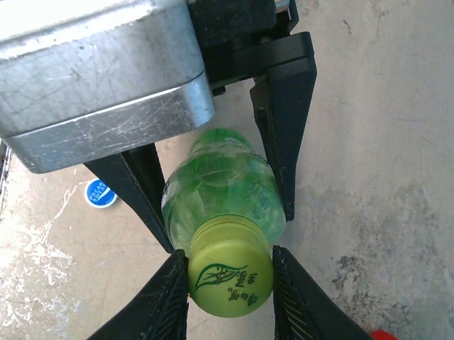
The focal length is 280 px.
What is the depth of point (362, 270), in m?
0.374
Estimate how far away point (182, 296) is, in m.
0.084
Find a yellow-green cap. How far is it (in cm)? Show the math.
Pixel: (230, 265)
Endpoints: (230, 215), (230, 316)
Span in pixels = 316 − 215 = 101 px
Actual span ≈ 3.4 cm
Depth = focal length × actual span / span in pixels = 280 × 3.4 / 101 = 9.4 cm
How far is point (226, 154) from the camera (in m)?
0.137
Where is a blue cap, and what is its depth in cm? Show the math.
Pixel: (98, 195)
Endpoints: (87, 185), (109, 205)
Span in pixels = √((109 − 87)² + (205 − 185)²) = 30 px
Actual span ≈ 2.8 cm
Depth = focal length × actual span / span in pixels = 280 × 2.8 / 30 = 26.1 cm
